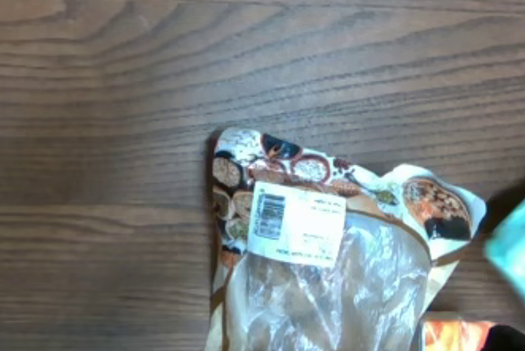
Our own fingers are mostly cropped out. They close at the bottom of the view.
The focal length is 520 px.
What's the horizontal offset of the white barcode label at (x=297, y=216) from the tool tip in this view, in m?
Probably 0.035 meters to the right.
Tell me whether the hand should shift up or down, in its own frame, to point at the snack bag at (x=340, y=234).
Go down.
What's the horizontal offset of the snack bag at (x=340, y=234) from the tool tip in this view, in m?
Probably 0.058 meters to the right.
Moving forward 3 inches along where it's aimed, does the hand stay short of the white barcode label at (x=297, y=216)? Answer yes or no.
Yes
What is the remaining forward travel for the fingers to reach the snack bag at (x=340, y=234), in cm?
15.7 centimeters.
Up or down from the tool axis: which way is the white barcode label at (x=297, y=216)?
It's down.
